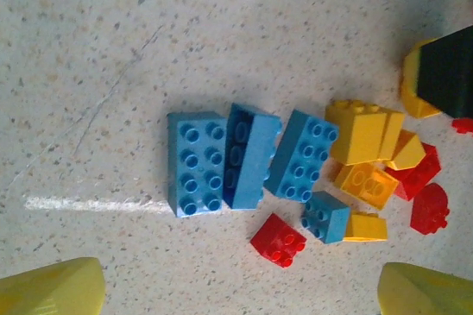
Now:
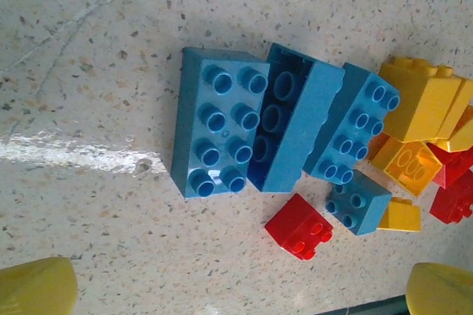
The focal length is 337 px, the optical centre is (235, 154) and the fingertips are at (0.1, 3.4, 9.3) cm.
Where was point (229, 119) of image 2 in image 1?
[201, 158]
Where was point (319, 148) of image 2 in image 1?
[278, 175]
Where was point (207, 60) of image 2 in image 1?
[182, 121]
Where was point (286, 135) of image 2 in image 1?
[244, 166]
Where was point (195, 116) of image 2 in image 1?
[177, 159]
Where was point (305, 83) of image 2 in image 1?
[251, 130]
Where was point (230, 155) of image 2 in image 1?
[207, 184]
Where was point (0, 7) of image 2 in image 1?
[54, 104]
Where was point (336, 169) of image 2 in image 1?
[295, 190]
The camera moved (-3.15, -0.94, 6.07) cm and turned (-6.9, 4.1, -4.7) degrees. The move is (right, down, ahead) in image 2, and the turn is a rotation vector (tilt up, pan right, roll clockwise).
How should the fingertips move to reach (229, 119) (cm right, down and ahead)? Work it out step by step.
In image 1: (201, 158)
Lens distortion: small
With the camera's turn undone = (201, 158) rotated by (6.9, -4.1, 4.7) degrees = (178, 113)
Disparity in x = 178 - 229 = -51 px
Pixels from centre = 178 - 235 = -57 px
Depth = (focal length * move right - pixels from centre * move ahead) / disparity = (337 * (-3.15) - (-57) * 6.07) / (-51) = (-1061.55 - (-345.99)) / (-51) = -715.56 / (-51) = 14.0 cm
Right of the camera = (x - centre x) * depth / focal length = (229 - 235) * 14.0 / 337 = -0.2 cm
Down from the camera = (y - centre y) * depth / focal length = (119 - 154) * 14.0 / 337 = -1.5 cm
Offset = (right, down, depth) - fingertips = (-0.2, -1.5, 14.0) - (0.1, 3.4, 9.3) = (-0.3, -4.9, 4.7) cm
Is that point where the fingertips would close? no
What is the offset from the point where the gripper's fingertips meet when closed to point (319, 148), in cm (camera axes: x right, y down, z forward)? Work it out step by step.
In image 1: (278, 175)
Lens distortion: small
With the camera's turn undone = (278, 175) rotated by (6.9, -4.1, 4.7) degrees = (253, 137)
Disparity in x = 253 - 319 = -66 px
Pixels from centre = 253 - 235 = 18 px
Depth = (focal length * move right - pixels from centre * move ahead) / disparity = (337 * (-3.15) - 18 * 6.07) / (-66) = (-1061.55 - 109.26) / (-66) = -1170.81 / (-66) = 17.7 cm
Right of the camera = (x - centre x) * depth / focal length = (319 - 235) * 17.7 / 337 = 4.4 cm
Down from the camera = (y - centre y) * depth / focal length = (148 - 154) * 17.7 / 337 = -0.3 cm
Offset = (right, down, depth) - fingertips = (4.4, -0.3, 17.7) - (0.1, 3.4, 9.3) = (4.3, -3.7, 8.4) cm
Is that point where the fingertips would close? no
